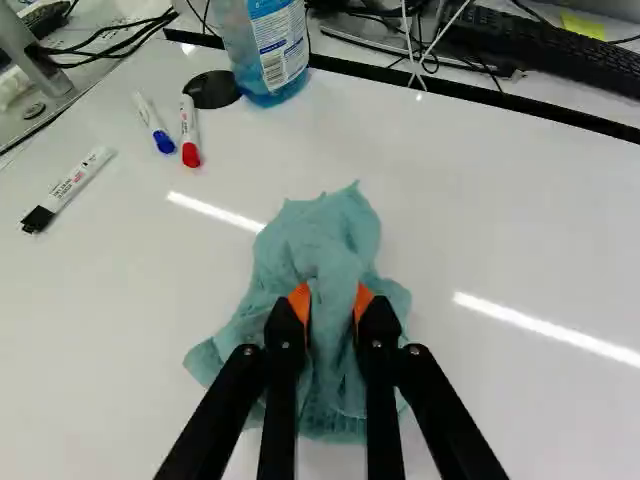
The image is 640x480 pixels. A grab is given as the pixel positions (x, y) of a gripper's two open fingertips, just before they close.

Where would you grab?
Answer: [[177, 134], [205, 128]]

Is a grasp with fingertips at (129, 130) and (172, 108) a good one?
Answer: Yes

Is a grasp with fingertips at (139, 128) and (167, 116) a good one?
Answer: Yes

